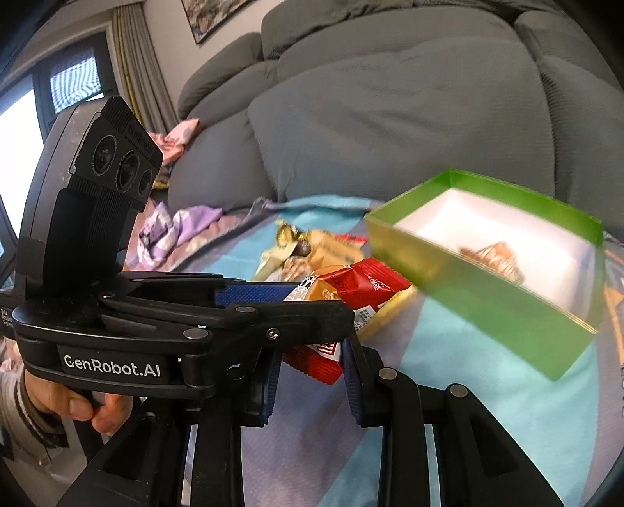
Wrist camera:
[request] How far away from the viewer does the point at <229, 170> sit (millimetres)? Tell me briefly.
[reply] Approximately 642 mm.
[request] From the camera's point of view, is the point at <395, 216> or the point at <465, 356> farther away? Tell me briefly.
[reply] The point at <395, 216> is further away.
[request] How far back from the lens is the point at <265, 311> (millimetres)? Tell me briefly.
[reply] The camera is 86 mm from the point at <265, 311>.
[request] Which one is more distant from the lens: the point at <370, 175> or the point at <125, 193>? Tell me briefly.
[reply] That would be the point at <370, 175>.
